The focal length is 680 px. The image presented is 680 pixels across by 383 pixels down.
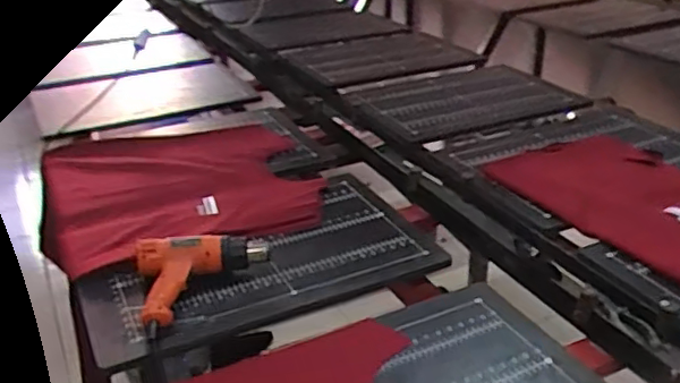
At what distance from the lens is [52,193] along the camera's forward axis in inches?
55.70

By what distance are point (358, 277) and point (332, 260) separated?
0.056 meters

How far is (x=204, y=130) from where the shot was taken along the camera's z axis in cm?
162.4

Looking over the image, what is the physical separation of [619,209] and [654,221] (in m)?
0.077

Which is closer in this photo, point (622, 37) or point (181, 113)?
point (181, 113)

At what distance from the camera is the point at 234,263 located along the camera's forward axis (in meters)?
1.104

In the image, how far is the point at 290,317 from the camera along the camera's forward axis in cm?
103.4

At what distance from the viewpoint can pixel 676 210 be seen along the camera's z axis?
1214 mm

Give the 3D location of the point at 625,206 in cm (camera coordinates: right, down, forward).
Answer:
(57.1, 3.1, 136.4)

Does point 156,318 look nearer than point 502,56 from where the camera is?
Yes

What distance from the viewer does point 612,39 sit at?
89.28 inches

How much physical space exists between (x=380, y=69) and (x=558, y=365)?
50.20 inches

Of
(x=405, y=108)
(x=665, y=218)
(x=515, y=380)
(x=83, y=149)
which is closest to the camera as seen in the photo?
(x=515, y=380)

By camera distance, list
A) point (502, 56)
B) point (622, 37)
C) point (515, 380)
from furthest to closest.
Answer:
point (502, 56) > point (622, 37) > point (515, 380)

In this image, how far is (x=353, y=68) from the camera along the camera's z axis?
2068 mm

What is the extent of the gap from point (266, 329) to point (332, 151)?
0.737 m

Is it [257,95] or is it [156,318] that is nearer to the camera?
[156,318]

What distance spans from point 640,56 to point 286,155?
1451 millimetres

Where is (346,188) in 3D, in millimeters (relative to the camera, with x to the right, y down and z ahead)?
(12, -6, 1350)

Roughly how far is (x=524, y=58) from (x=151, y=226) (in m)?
1.981

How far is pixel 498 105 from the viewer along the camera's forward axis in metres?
1.792

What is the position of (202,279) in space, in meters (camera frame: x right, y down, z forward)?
(-0.220, 0.140, 1.086)

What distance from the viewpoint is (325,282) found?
1111 mm
